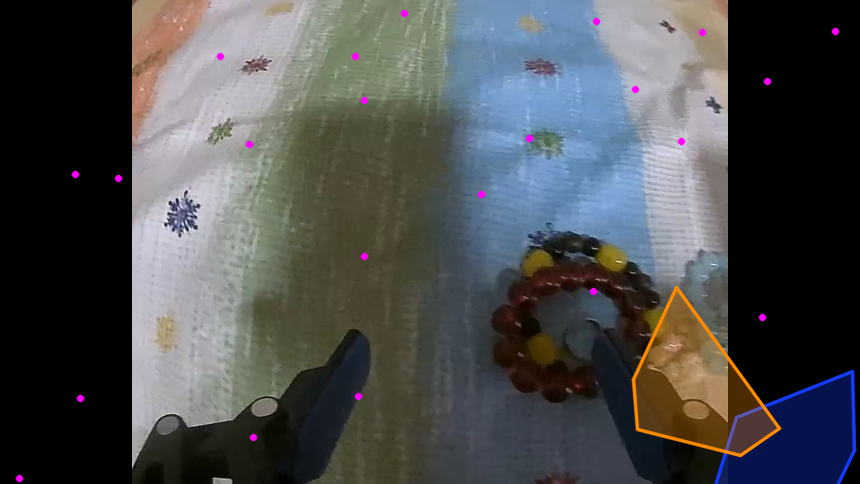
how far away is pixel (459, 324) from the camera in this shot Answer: roughly 6.0 inches
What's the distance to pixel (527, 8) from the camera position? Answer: roughly 9.0 inches
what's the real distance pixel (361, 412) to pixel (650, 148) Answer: roughly 8.1 inches
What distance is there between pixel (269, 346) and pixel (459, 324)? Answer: roughly 3.3 inches
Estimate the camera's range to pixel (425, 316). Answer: roughly 6.0 inches
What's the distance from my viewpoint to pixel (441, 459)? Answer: roughly 5.2 inches
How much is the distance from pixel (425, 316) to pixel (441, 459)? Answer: roughly 2.4 inches
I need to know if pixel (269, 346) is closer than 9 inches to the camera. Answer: yes
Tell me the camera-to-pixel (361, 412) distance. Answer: roughly 5.4 inches
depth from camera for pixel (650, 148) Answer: roughly 7.2 inches
